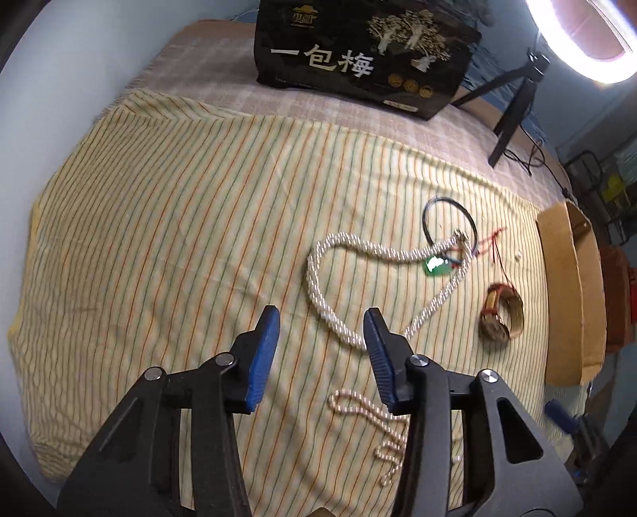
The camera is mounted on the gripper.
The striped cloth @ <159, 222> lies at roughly 163 millimeters from the camera.
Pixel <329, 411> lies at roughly 150 millimeters from the camera.
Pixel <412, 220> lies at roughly 213 millimeters from the camera.
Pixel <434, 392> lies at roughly 57 millimeters from the camera.
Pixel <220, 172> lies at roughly 187 millimeters from the camera.
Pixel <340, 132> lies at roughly 226 millimeters from the camera.
